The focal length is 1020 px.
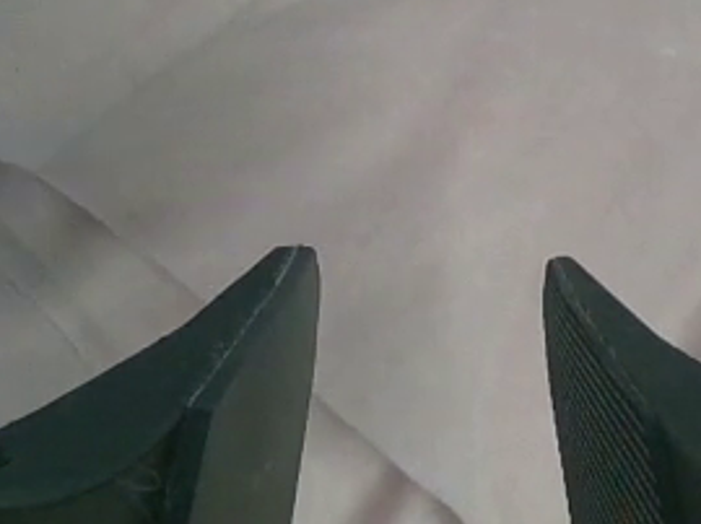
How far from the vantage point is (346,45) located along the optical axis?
18.7cm

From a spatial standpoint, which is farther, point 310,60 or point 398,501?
point 398,501

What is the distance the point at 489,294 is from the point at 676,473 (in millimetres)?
150

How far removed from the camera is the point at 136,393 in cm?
9.4

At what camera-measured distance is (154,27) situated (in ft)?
0.58

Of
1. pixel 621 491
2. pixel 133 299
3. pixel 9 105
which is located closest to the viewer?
pixel 621 491

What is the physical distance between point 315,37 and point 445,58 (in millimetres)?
26

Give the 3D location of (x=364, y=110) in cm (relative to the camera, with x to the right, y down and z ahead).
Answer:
(0.3, -2.9, 19.4)

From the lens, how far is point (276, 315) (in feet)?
0.38

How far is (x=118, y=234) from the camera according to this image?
0.19 m

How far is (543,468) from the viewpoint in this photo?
0.817ft

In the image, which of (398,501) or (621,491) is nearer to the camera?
(621,491)

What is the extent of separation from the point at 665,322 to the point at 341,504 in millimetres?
86

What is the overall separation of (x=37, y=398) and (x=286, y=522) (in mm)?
91

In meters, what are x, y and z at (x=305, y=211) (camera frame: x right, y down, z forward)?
(-0.009, -0.010, 0.202)

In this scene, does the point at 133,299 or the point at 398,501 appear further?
the point at 398,501

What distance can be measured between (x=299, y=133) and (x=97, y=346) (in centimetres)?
5.7

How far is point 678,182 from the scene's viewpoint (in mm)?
220

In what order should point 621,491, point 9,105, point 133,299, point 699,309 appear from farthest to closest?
point 699,309 > point 133,299 > point 9,105 > point 621,491

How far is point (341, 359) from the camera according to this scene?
220 mm

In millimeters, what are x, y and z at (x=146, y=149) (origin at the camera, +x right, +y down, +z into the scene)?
(-37, -21, 188)

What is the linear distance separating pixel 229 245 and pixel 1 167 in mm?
44

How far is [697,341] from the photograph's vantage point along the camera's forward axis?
243 millimetres
